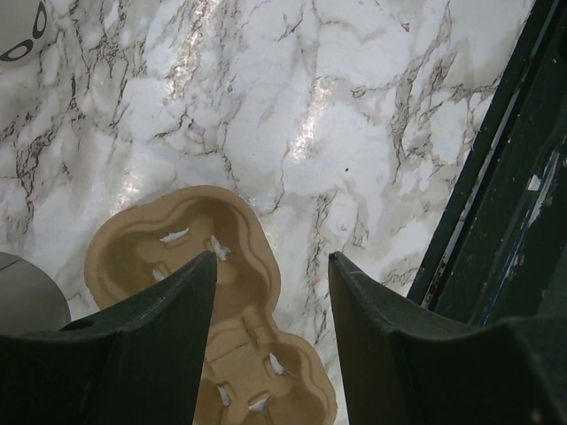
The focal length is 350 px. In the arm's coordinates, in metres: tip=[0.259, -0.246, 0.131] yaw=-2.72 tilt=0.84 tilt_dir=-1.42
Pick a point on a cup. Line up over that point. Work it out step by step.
Cup: pixel (22, 17)
Spot straight below the gripper: (242, 238)
Offset right in the picture ~ -0.112 m
Offset up in the picture ~ 0.118 m
Picture right, in the arm's axes = (cos(yaw), sin(yaw)) = (cos(-2.72), sin(-2.72)) = (-0.912, -0.409)
Picture up, in the arm's axes = (-sin(yaw), cos(yaw)) = (0.409, -0.912)
Move = offset right * picture right + offset up * picture up = -0.112 * (-0.912, -0.409) + 0.118 * (0.409, -0.912) = (0.150, -0.062) m
Goal = tip + move = (0.259, -0.246) + (0.150, -0.062) = (0.409, -0.308) m
Distance to move = sqrt(0.150**2 + (-0.062)**2) = 0.162 m
Lined up to begin with (within 0.02 m)? 0.162 >= 0.02, so no
